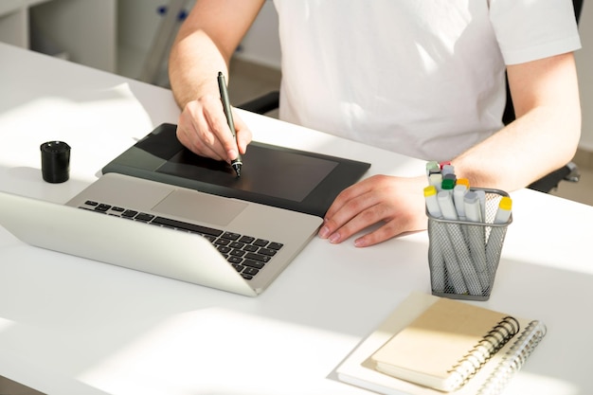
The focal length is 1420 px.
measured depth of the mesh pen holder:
6 ft
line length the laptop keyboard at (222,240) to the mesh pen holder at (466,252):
1 ft
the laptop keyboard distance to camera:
6 ft
